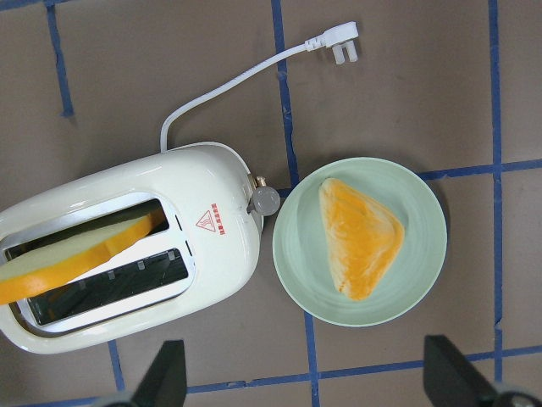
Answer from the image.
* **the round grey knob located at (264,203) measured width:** 23 mm
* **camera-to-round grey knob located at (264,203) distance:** 315 mm
